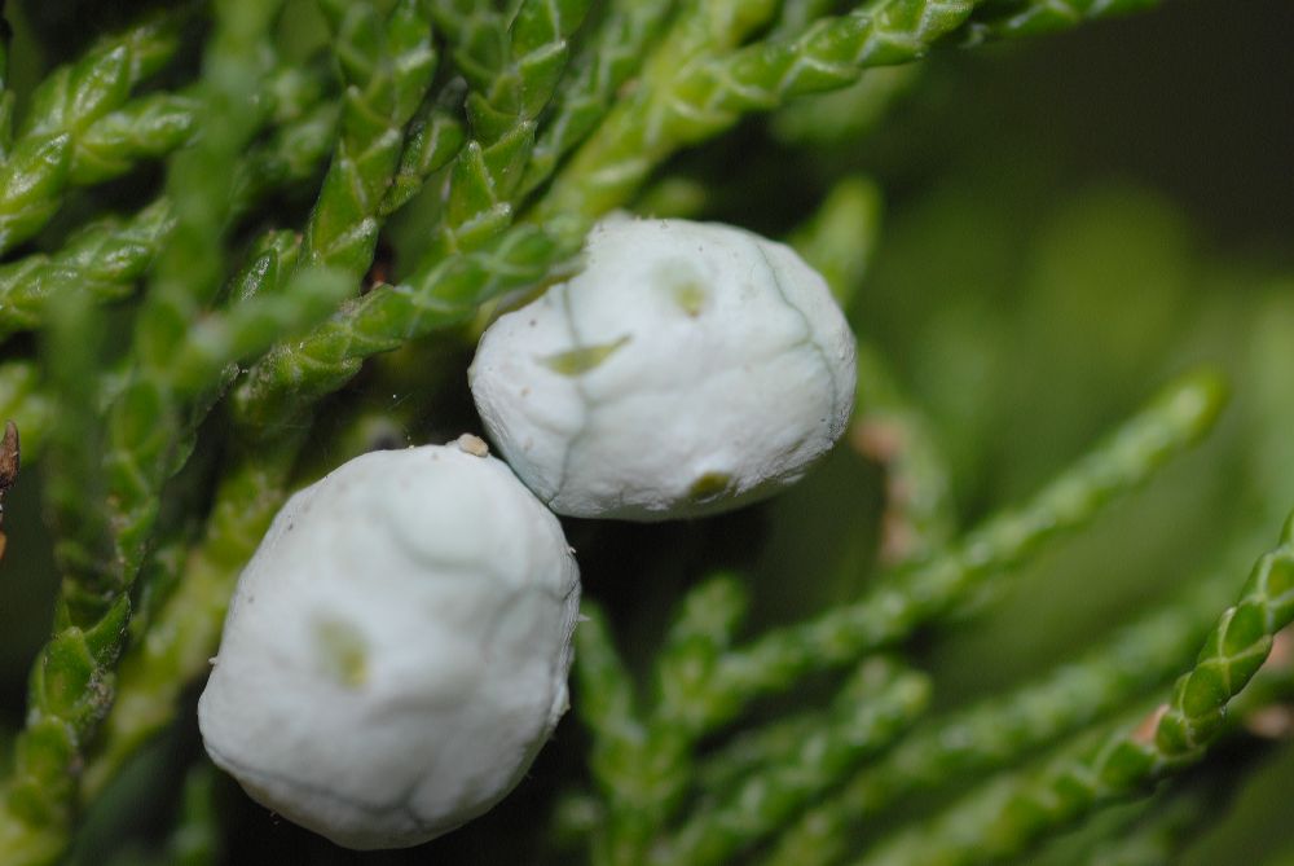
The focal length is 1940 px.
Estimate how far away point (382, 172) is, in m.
0.035
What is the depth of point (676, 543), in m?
0.041
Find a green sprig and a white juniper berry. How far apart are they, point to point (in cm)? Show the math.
Green sprig: at (972, 553), depth ≈ 4.1 cm
White juniper berry: at (668, 374), depth ≈ 3.3 cm
Gap across the image ≈ 0.7 cm
Depth gap = 4.1 − 3.3 = 0.8 cm
Distance = √(gap across the image² + depth gap²) = √(0.7² + 0.8²) = 1.1 cm
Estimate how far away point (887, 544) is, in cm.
4.5
